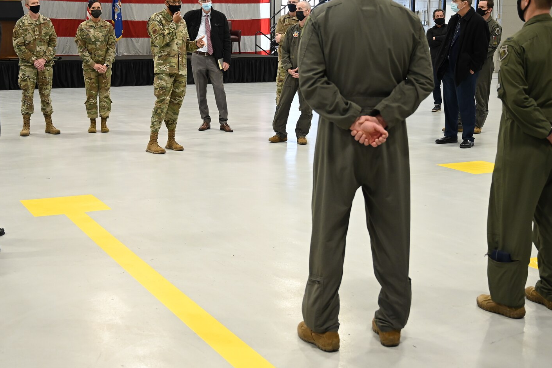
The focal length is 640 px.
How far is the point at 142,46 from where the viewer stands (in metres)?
17.1

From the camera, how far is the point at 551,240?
3.19m

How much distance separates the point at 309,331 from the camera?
284cm

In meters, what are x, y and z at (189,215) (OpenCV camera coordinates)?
(-0.66, 0.24, 4.83)

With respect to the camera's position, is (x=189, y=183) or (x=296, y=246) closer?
(x=296, y=246)

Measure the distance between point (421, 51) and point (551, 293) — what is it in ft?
4.83

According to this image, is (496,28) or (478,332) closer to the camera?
(478,332)

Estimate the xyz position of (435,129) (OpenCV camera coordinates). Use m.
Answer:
(2.32, -0.80, 9.40)

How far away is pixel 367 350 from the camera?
2799mm

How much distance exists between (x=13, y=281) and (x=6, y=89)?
39.4 feet

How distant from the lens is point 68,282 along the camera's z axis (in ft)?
11.5

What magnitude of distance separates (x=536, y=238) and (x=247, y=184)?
300 centimetres

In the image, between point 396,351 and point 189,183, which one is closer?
point 396,351

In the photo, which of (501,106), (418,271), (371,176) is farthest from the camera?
(501,106)

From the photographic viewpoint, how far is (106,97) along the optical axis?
8.71 m

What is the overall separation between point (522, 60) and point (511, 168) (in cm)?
49

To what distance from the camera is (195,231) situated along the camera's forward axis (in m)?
4.46

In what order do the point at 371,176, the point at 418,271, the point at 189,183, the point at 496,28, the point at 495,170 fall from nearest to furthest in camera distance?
the point at 371,176 → the point at 495,170 → the point at 418,271 → the point at 189,183 → the point at 496,28

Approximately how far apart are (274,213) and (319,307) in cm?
222

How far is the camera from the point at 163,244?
417 cm

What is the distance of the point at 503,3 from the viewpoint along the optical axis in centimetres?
1834

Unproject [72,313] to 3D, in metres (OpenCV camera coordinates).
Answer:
(-1.00, 0.64, 3.11)

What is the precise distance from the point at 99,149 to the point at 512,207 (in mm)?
5518
